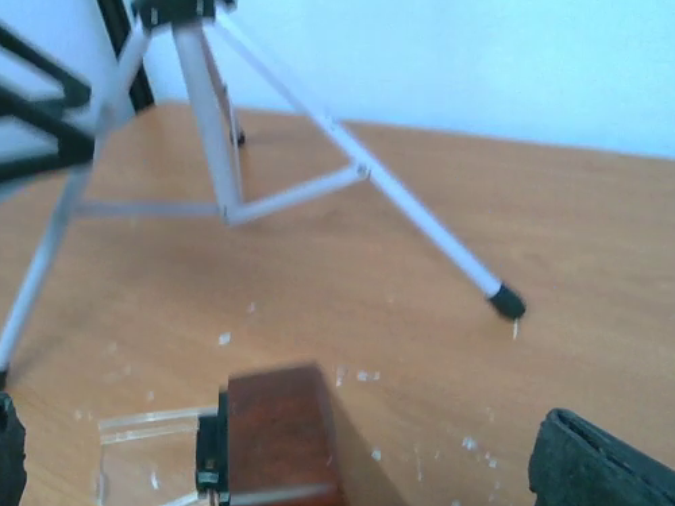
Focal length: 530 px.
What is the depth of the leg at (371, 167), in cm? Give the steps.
True span ≈ 29.8 cm
Opposite edges: (218, 14), (520, 316)
Span in the image = sqrt((520 - 218)^2 + (316 - 14)^2) = 427 px
Depth = focal length * true span / span in the image = 530 * 29.8 / 427 = 37.0 cm
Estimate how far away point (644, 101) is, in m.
0.503
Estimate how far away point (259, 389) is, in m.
0.134
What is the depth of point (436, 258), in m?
0.455
